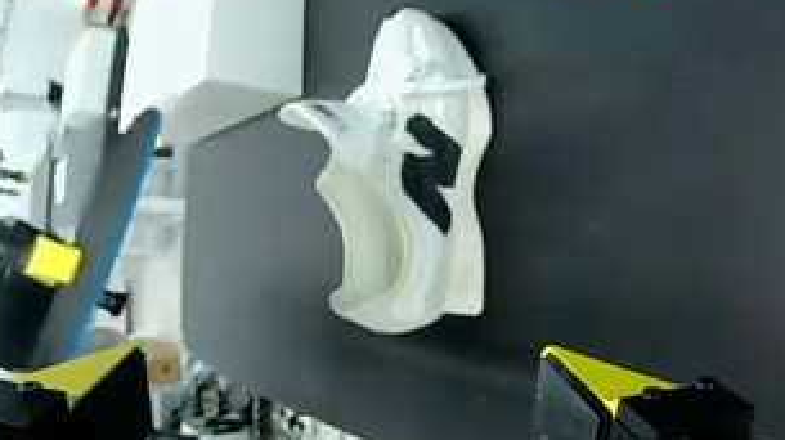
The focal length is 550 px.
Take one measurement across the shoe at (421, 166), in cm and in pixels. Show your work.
Physical size: about 14.4 cm
Edges: (321, 194), (485, 150)
Size in the image = sqrt((485 - 321)^2 + (194 - 150)^2) = 170 px
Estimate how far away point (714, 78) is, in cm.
30.5
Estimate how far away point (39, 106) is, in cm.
356.0
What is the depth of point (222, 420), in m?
1.989
